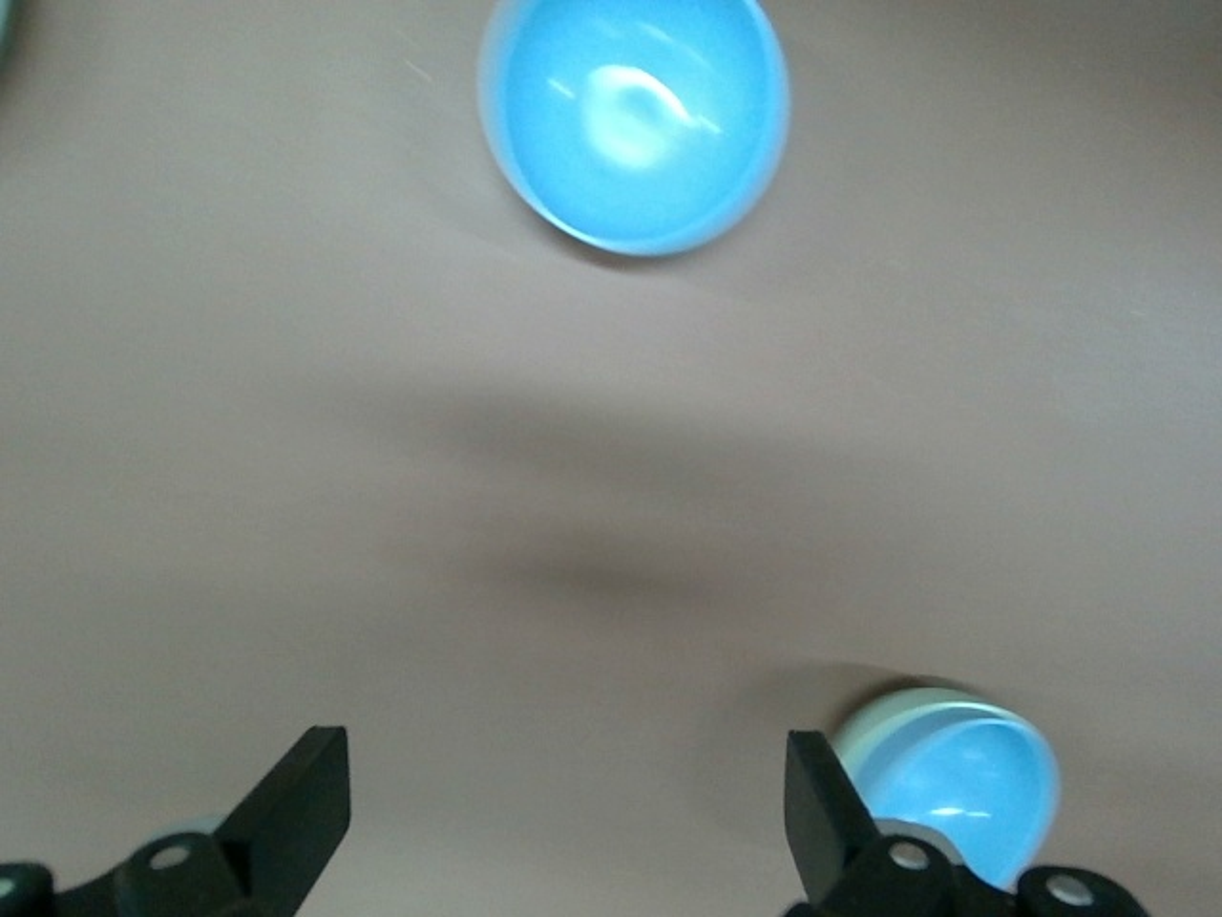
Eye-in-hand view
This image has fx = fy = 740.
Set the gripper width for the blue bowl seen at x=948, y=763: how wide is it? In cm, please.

Around 13.7 centimeters, I'd say.

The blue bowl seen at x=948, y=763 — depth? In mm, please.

Its depth is about 460 millimeters.

